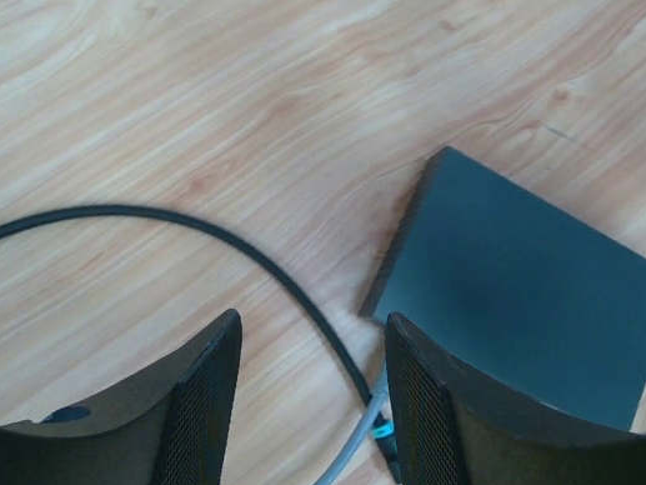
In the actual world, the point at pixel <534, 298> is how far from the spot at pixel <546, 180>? approx. 80 mm
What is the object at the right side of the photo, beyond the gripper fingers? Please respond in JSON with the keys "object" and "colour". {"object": "flat rectangular box-like object", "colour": "dark blue-green"}
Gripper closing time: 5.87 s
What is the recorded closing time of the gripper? 5.87 s
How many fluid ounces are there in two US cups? There are 16 US fluid ounces in two US cups.
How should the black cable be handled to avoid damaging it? It should be grasped gently and moved without sharp bending or hard pulling.
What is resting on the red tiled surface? The surface is light wood-grained, not red tile.
